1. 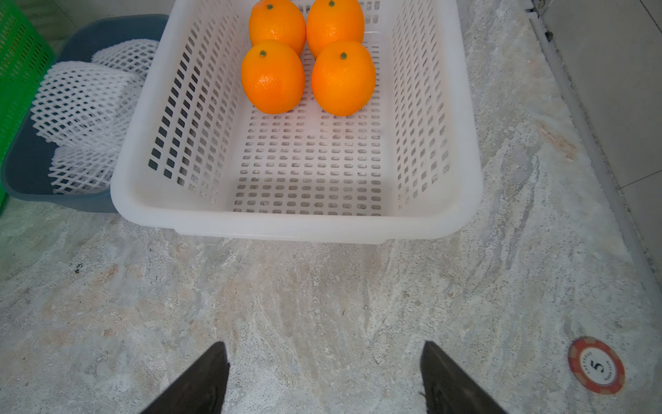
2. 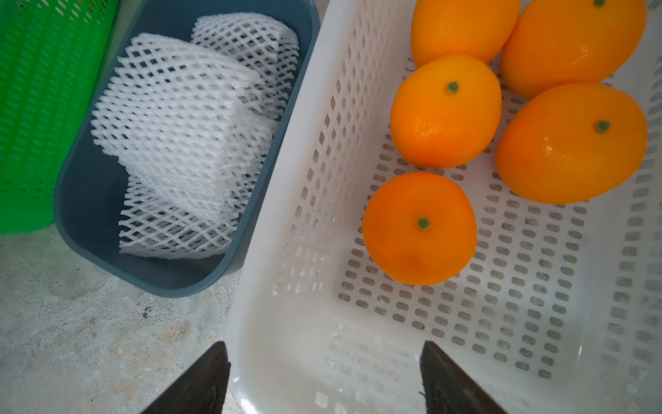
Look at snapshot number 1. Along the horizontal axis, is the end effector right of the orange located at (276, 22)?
Yes.
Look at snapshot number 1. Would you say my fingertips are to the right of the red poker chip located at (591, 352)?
No.
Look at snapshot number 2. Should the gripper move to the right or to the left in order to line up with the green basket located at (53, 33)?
Left.
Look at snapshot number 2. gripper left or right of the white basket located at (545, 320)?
Left.
